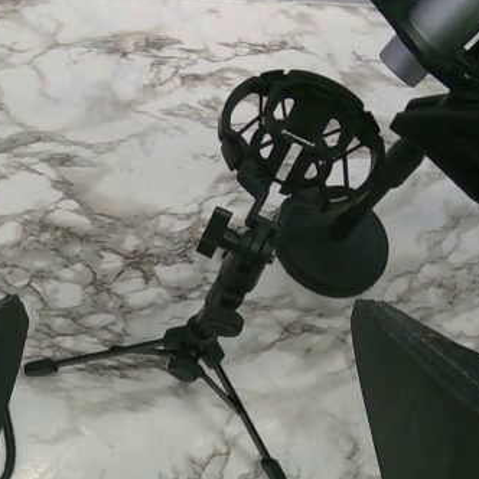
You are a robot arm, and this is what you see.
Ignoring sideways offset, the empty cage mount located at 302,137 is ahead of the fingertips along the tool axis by 0.176 m.
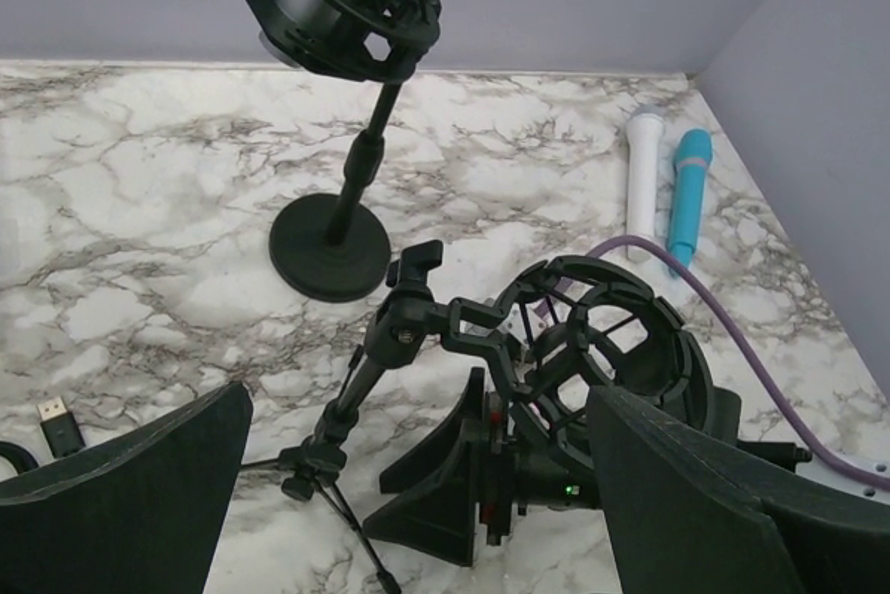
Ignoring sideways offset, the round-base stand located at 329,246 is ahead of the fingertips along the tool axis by 0.307 m.
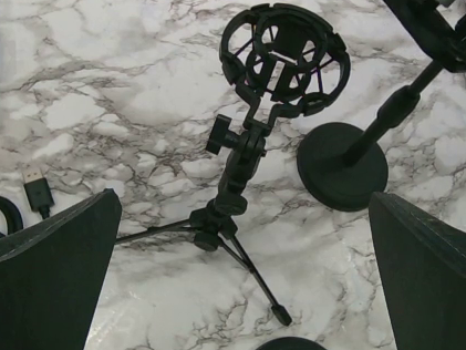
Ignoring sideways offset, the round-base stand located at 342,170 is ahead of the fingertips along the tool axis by 0.215 m.
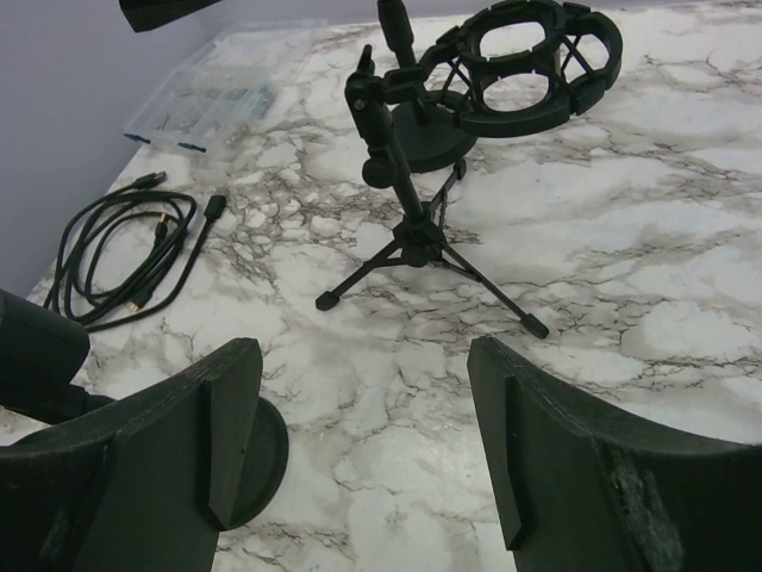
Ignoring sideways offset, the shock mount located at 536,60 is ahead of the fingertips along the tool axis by 0.150 m.
